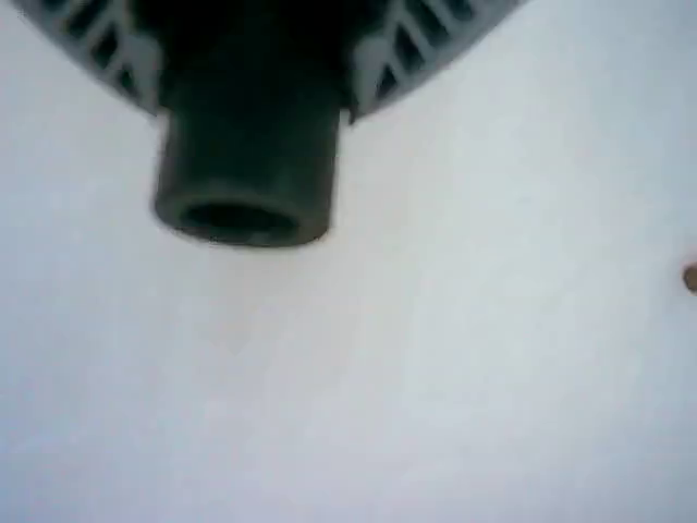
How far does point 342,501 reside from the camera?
24.0 centimetres

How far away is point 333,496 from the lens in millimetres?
242

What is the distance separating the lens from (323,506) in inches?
9.52

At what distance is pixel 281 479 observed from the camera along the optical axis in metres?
0.25

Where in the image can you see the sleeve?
[245, 163]
